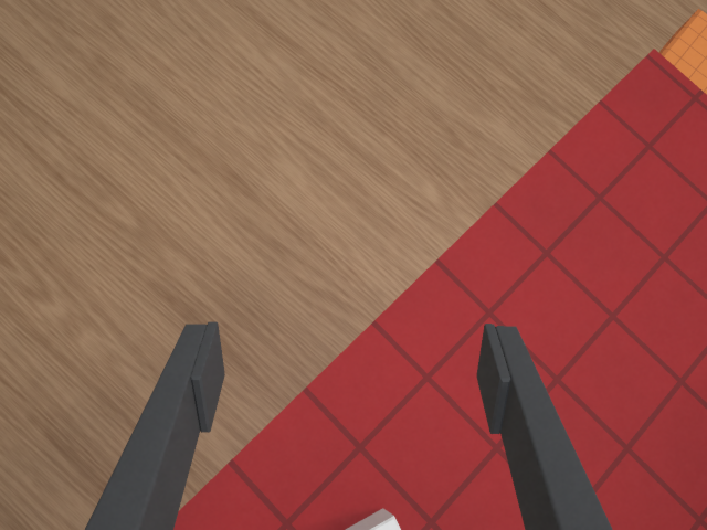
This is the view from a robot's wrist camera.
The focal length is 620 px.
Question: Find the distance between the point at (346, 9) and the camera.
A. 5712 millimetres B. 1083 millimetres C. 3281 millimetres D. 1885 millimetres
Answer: B

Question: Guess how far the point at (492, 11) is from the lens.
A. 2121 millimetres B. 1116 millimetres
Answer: B

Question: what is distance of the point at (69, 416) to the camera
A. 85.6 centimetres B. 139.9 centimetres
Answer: A

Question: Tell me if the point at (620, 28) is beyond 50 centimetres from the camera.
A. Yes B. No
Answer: A

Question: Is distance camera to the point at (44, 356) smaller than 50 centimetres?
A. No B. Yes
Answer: A

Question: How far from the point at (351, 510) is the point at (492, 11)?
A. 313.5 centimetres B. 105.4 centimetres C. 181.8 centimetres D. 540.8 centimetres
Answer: B

